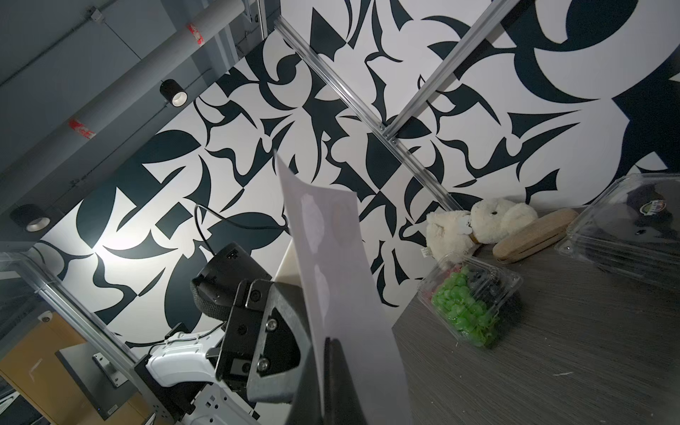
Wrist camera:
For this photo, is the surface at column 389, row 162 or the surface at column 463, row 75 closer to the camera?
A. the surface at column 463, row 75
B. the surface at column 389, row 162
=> A.
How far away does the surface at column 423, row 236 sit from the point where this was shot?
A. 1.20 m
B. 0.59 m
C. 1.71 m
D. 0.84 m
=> D.
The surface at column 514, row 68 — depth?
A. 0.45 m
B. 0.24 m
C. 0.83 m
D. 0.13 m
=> A.
